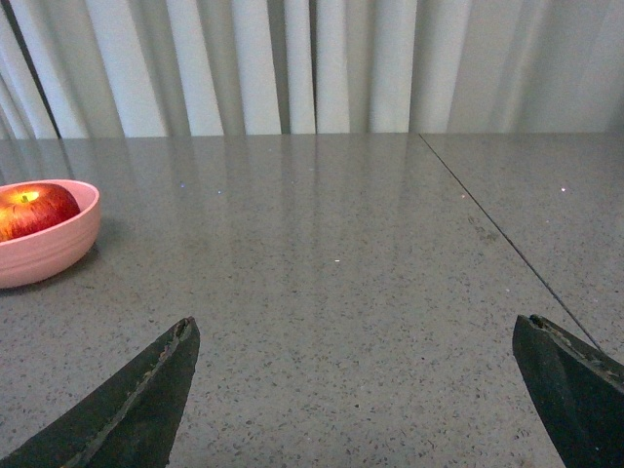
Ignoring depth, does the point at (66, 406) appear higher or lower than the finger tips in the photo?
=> Lower
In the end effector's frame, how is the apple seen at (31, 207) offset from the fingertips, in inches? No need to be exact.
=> 10 inches left, 3 inches down and 9 inches forward
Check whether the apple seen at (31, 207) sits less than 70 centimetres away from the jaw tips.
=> Yes
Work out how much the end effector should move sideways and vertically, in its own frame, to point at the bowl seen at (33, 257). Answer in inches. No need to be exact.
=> 9 inches left and 4 inches down
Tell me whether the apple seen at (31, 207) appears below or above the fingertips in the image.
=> Above
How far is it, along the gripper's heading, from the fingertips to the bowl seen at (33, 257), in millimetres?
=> Roughly 170 millimetres
